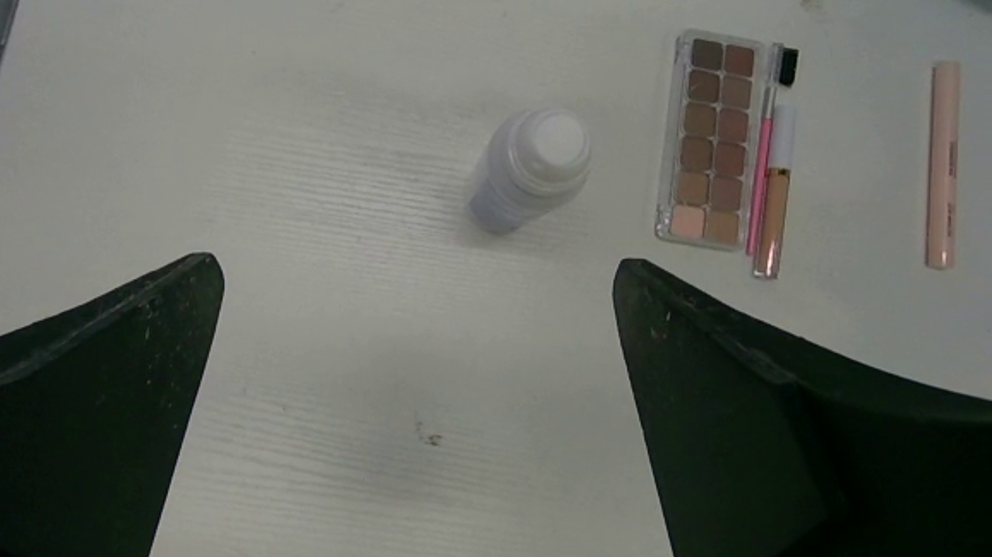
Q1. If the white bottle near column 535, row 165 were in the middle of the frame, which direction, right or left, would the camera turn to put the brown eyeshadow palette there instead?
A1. right

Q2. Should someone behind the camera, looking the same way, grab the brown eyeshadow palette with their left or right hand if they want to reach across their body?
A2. left

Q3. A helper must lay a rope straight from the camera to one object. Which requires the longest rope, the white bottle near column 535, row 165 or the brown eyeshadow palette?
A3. the brown eyeshadow palette

